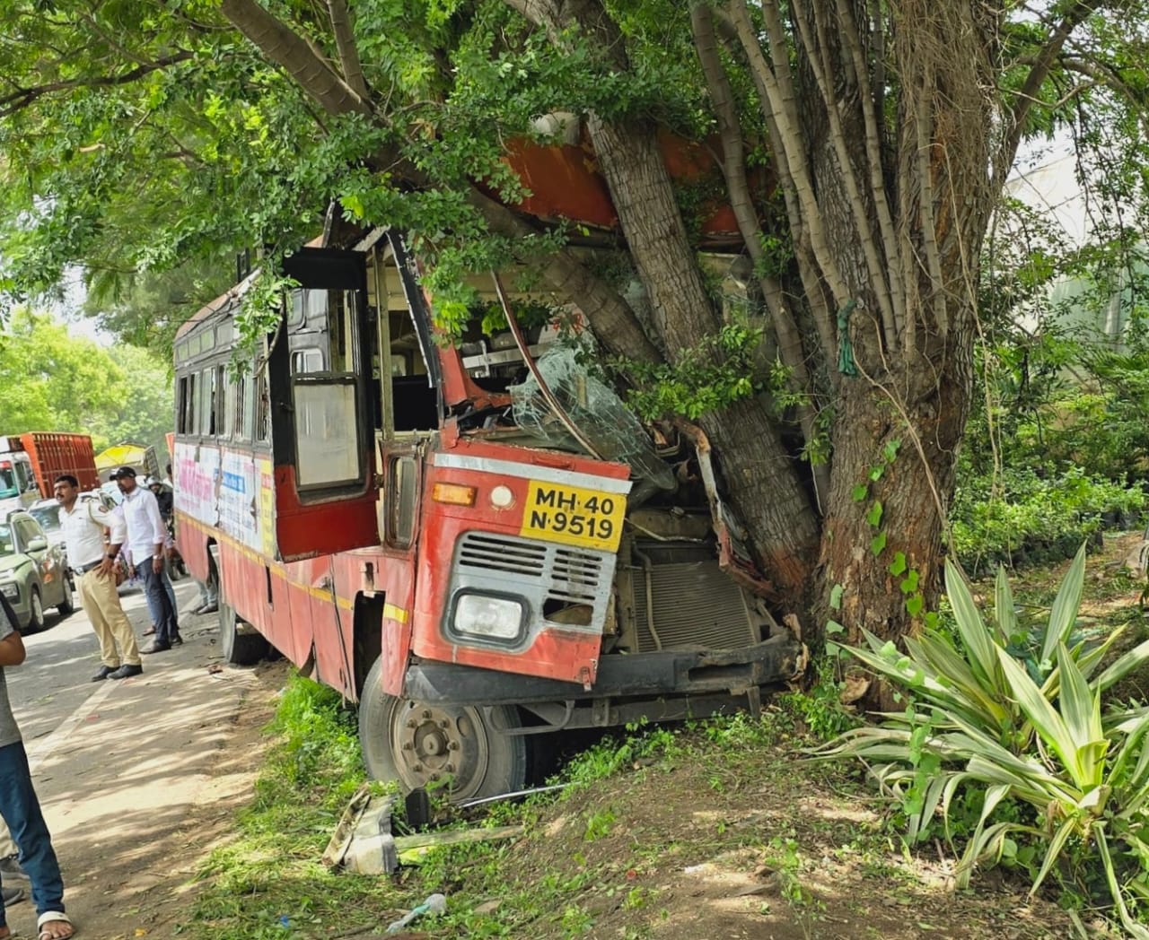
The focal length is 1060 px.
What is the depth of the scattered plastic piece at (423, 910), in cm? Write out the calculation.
Opposite edges: (386, 928), (447, 905)
True size: about 26.7 cm
Apparent size = sqrt((447 - 386)^2 + (928 - 905)^2) = 65 px
Depth = focal length * true size / apparent size = 1060 * 26.7 / 65 = 435.4 cm
